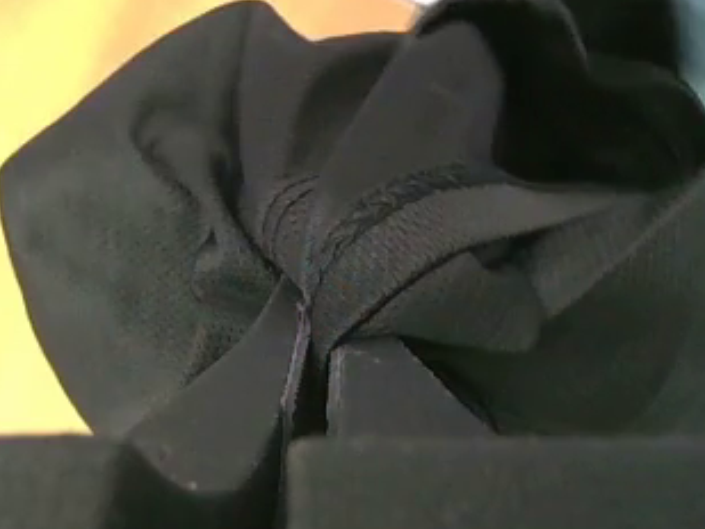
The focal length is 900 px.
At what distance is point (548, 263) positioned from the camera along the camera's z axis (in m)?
0.133

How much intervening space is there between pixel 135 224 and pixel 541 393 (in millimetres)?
76

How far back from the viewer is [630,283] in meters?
0.138

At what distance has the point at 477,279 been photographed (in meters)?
0.123

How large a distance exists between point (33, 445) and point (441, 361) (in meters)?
0.088

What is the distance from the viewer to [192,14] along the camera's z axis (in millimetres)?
514

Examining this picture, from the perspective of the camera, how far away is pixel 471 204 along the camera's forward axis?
13.3cm

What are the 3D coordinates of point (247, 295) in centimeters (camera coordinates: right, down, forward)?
(-1.7, 0.5, 14.5)

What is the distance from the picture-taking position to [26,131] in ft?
1.752

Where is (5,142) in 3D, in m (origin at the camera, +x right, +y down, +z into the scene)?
(-0.209, -0.074, 0.537)

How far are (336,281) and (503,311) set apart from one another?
2.4cm

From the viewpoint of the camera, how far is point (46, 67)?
1.756ft

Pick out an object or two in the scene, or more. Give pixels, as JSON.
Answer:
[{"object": "black cloth", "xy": [384, 185]}]

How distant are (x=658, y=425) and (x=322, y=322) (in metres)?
0.067

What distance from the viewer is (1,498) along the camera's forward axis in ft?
0.113
